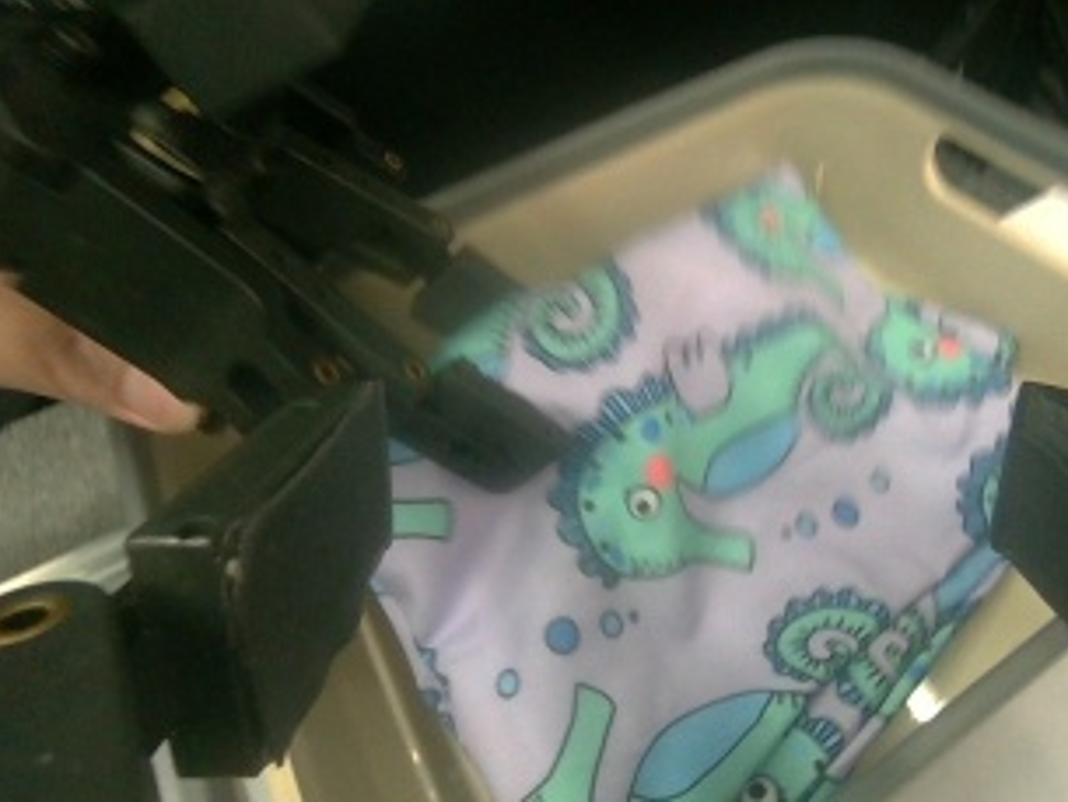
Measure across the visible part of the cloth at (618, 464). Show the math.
Physical span ≈ 14.8 cm
Endpoints: (456, 341), (911, 686)
Apparent span = √((911 − 456)² + (686 − 341)²) = 571 px
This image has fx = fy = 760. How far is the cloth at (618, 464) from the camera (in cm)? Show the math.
Depth = focal length × physical span ÷ apparent span = 760 × 14.8 ÷ 571 = 19.7 cm
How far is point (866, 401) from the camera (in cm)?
23.3
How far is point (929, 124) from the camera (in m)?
0.26
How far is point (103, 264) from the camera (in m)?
0.12
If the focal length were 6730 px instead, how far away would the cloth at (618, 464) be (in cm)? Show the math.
Depth = focal length × physical span ÷ apparent span = 6730 × 14.8 ÷ 571 = 174.4 cm
